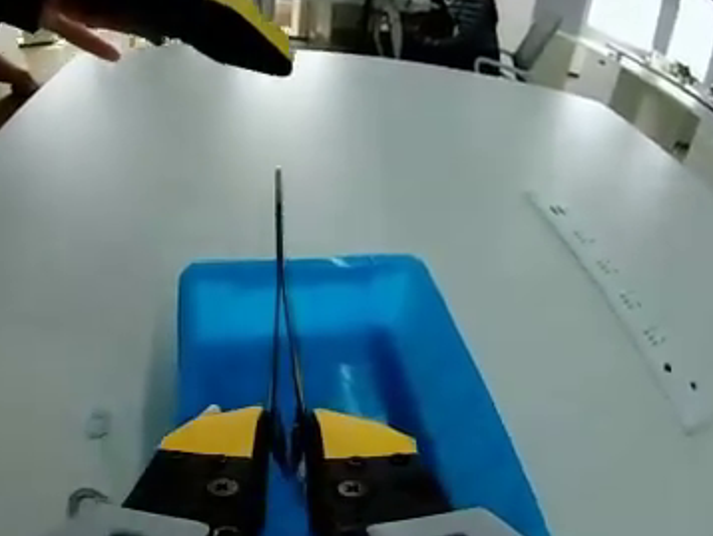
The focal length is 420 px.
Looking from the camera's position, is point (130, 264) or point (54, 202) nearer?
point (130, 264)

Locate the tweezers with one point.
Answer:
[279, 275]

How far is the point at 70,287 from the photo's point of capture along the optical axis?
0.214m

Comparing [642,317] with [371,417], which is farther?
[642,317]

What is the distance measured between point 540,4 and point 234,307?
425.5 centimetres

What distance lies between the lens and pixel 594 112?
79.8 centimetres

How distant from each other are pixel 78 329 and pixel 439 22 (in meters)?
2.416

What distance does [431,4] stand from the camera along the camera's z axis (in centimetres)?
193.4

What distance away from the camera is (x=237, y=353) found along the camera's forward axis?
0.693 ft

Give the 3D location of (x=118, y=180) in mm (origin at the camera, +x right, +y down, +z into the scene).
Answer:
(-194, -70, 301)

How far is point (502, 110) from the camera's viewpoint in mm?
613

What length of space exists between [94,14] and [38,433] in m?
0.207

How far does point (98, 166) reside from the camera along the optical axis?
310mm

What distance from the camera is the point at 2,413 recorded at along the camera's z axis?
0.146 meters

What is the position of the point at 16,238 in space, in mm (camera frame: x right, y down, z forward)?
(-240, -15, 229)

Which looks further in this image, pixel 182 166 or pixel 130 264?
pixel 182 166

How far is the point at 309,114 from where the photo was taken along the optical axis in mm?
454

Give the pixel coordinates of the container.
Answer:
(401,373)

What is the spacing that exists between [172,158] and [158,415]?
9.66 inches
